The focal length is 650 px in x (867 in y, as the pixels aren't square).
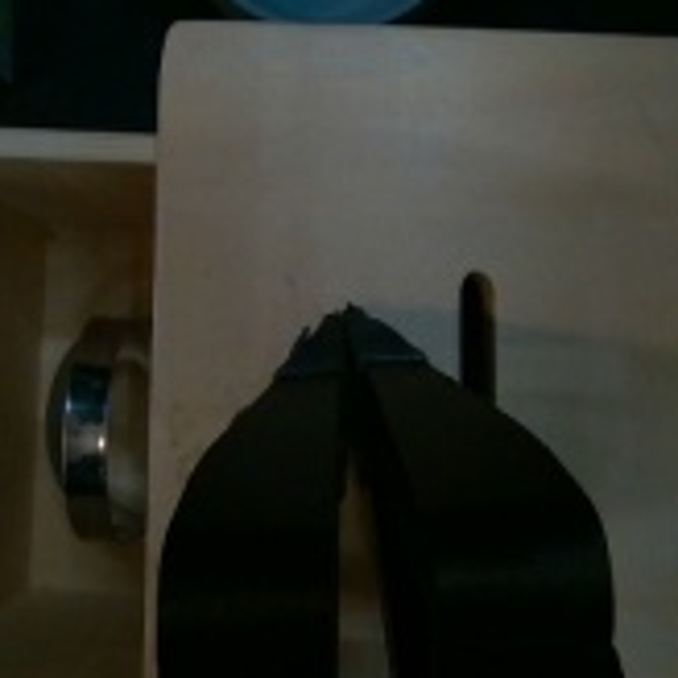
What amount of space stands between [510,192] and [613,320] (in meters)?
0.032

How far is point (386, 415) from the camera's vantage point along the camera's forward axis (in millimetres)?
100

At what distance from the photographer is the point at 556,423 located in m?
0.147

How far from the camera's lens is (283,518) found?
3.07 inches

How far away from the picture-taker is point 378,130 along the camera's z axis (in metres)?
0.145

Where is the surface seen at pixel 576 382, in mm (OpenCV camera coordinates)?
(53, 7, 147)

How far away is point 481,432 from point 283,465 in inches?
1.12

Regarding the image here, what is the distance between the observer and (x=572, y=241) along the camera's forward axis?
0.483ft

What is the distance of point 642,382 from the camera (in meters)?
0.148

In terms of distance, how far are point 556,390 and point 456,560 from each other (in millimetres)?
81

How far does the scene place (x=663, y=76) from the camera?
149 mm

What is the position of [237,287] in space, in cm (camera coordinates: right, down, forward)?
(-2.2, -0.9, 14.2)

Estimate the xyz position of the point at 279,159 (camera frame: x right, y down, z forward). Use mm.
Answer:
(-13, -30, 143)

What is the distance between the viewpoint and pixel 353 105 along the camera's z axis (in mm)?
144

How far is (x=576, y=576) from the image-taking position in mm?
74

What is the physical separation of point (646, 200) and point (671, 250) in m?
0.010

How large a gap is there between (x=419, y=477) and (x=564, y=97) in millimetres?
93

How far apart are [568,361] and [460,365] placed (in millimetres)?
24
